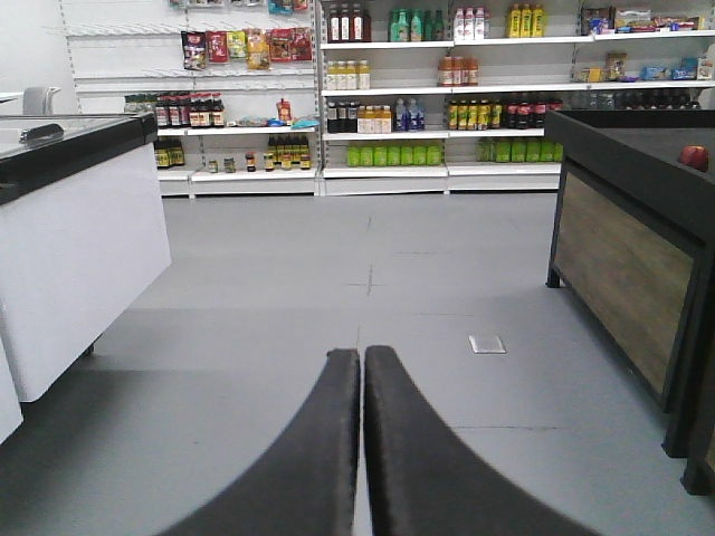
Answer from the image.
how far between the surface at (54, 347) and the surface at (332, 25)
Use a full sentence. The distance separating the surface at (54, 347) and the surface at (332, 25) is roughly 3.06m.
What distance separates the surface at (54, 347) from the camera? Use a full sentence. Seen from the camera, the surface at (54, 347) lies at a depth of 1.29m.
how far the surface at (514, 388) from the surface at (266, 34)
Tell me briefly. Straight-line distance, the surface at (514, 388) to the surface at (266, 34): 3.24m.
